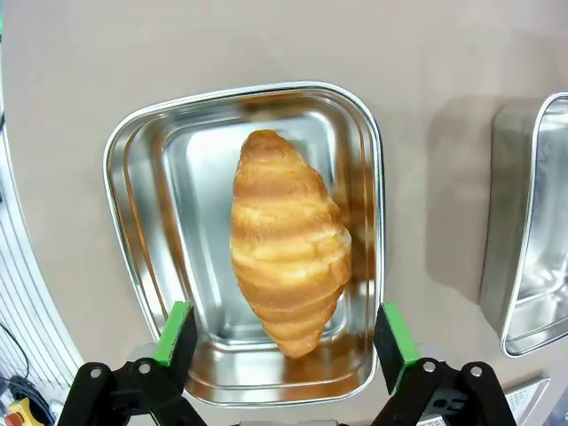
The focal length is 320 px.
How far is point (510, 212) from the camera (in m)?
0.163
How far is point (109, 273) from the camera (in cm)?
21.7
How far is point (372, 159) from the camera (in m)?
0.135
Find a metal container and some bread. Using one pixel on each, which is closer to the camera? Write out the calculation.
Metal container: pixel (172, 153), depth ~ 18.2 cm
Bread: pixel (290, 240), depth ~ 15.6 cm
Compare the depths: 15.6 < 18.2
Closer to the camera: bread
